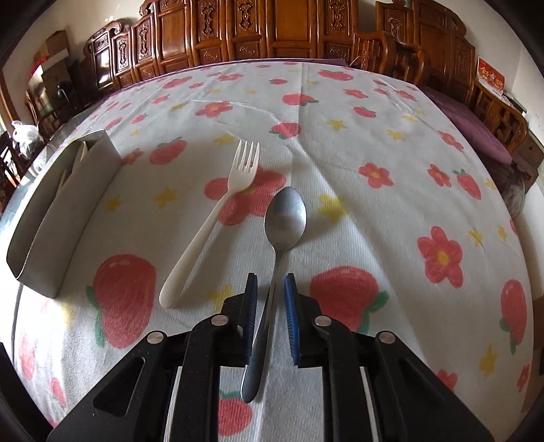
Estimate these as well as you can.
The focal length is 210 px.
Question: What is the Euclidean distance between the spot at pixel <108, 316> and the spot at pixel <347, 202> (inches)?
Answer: Around 8.5 in.

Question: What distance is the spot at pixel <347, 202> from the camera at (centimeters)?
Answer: Somewhere near 16.1 cm.

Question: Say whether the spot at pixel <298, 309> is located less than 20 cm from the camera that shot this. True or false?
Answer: True

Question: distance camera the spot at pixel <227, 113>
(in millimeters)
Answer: I'd estimate 255 mm.

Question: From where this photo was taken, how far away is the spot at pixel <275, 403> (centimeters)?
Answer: Roughly 9.0 cm from the viewpoint.

